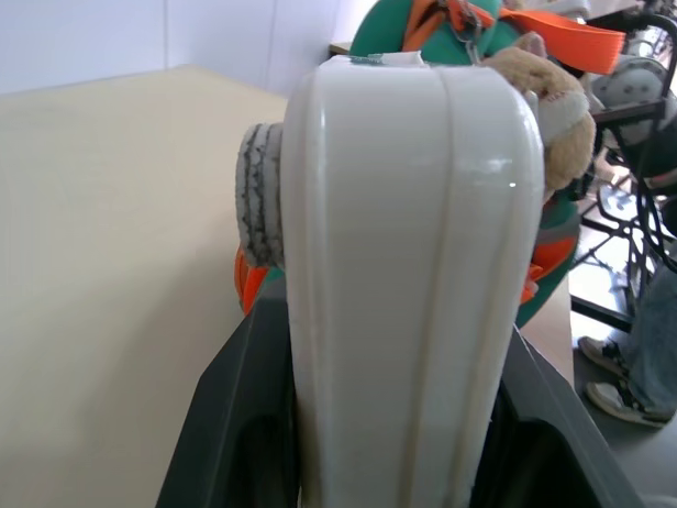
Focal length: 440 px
How distant is point (248, 155) from the box at (413, 269)?
Approx. 30 millimetres.
camera to the box at (413, 269) distance pls
Approx. 58 millimetres.
what is distance of point (248, 155) to the camera
Approx. 65 millimetres.
whats closer to the camera point (394, 162) or point (169, 63)
Point (394, 162).
Point (261, 217) to point (379, 461), how far?
Approx. 39 millimetres.
how far apart point (325, 489) and point (169, 63)
Approx. 857 millimetres.
